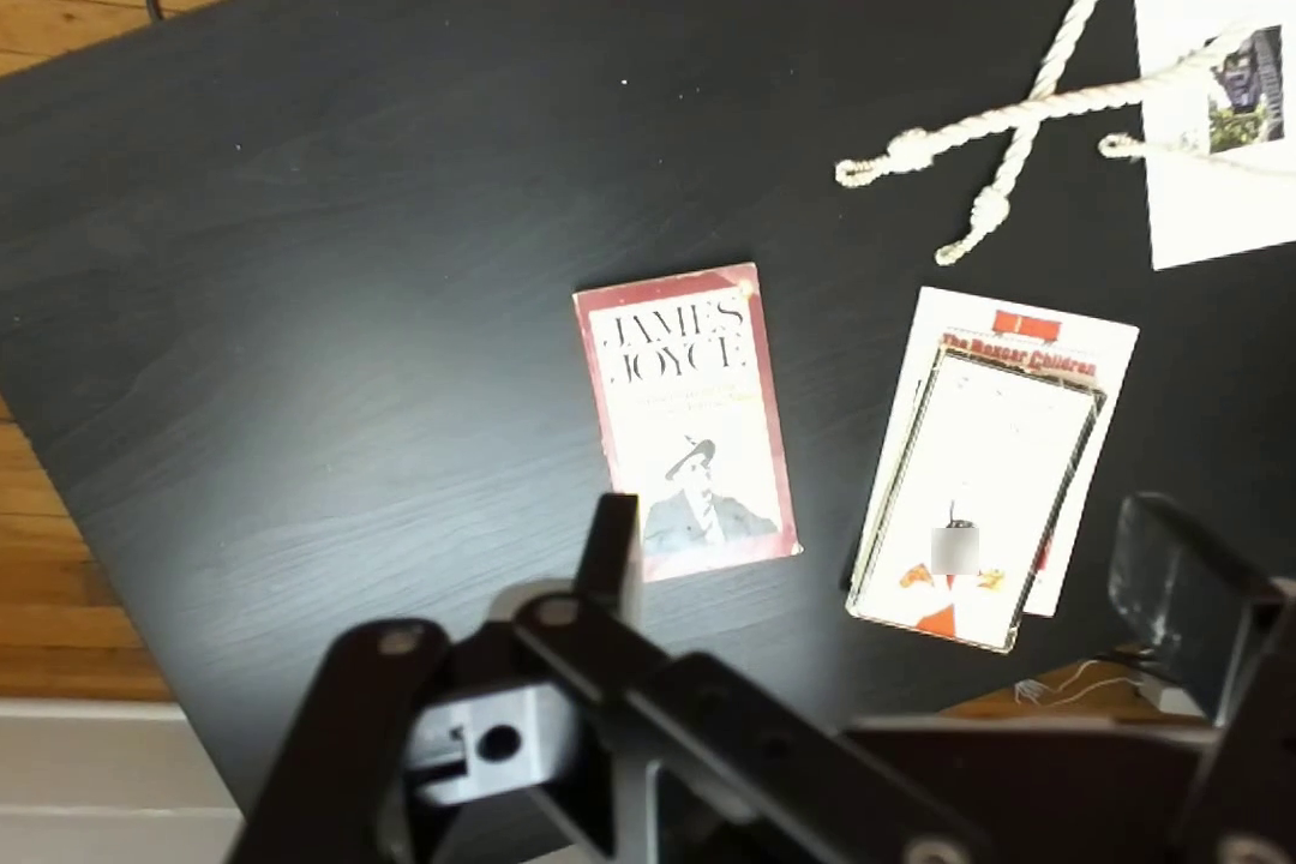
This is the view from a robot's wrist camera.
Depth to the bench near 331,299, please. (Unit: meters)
0.503 m.

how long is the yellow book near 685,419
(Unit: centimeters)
18.6 cm.

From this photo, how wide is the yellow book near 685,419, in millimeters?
109 mm.

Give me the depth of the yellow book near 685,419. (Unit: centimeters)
53.6 cm.

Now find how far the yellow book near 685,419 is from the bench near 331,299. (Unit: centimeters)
21.5 cm.

